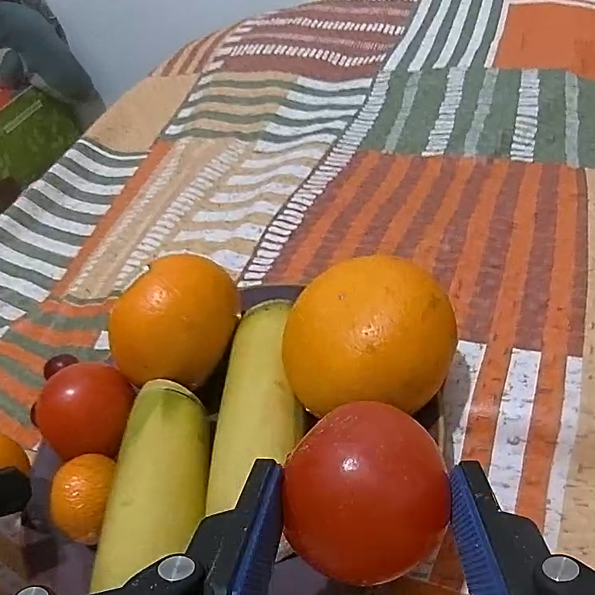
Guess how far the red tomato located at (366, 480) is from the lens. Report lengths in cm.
11 centimetres
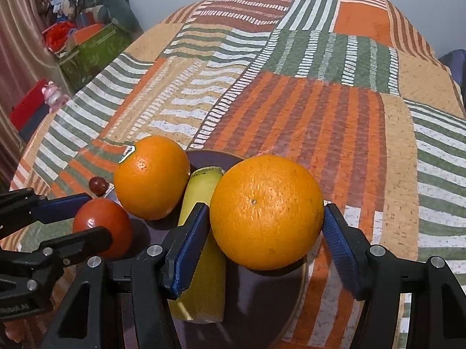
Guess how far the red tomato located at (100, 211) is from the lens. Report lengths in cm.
12 centimetres
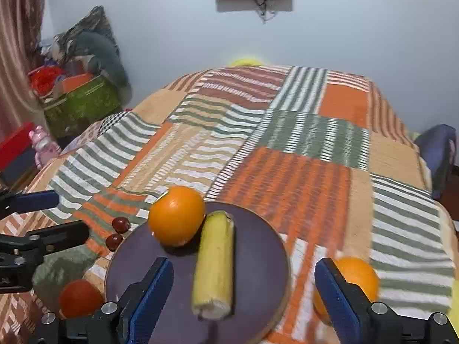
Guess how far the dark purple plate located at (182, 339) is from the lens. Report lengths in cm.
17 centimetres
